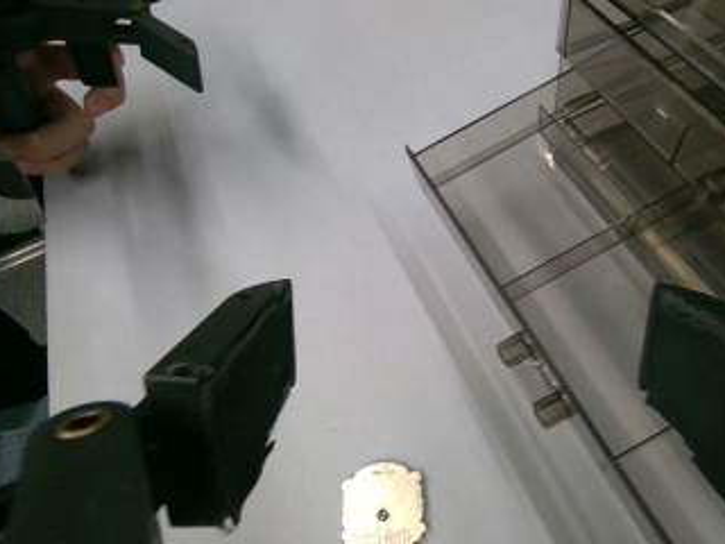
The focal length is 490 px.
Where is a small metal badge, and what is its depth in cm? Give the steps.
Pixel: (384, 488)
Opposite edges: (345, 503), (422, 503)
Apparent span = 422 − 345 = 77 px
Physical span ≈ 3.3 cm
Distance from the camera = focal length × physical span ÷ apparent span = 490 × 3.3 ÷ 77 = 21.0 cm
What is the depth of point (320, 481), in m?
0.212
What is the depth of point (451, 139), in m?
0.219
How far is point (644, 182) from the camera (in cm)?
20.8
